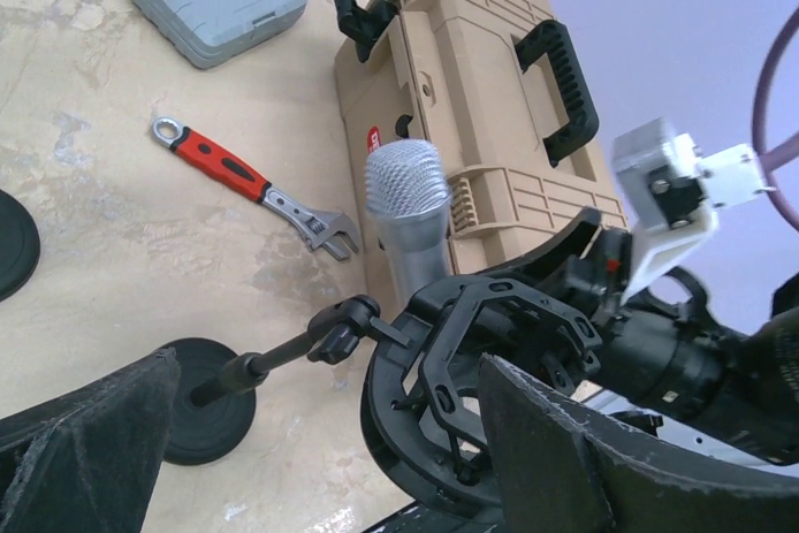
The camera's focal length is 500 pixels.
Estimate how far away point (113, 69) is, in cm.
51.0
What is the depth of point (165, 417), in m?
0.136
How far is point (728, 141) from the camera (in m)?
0.697
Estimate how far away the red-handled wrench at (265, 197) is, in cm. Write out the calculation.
Real span ≈ 25.0 cm
Edges: (154, 135), (357, 248)
Span in the image = √((357 − 154)² + (248 − 135)²) = 232 px
Depth = focal length × real span / span in the image = 500 × 25.0 / 232 = 53.9 cm
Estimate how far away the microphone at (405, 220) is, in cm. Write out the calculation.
Real span ≈ 4.3 cm
Edges: (377, 230), (449, 206)
Span in the image = √((449 − 377)² + (230 − 206)²) = 76 px
Depth = focal length × real span / span in the image = 500 × 4.3 / 76 = 28.3 cm
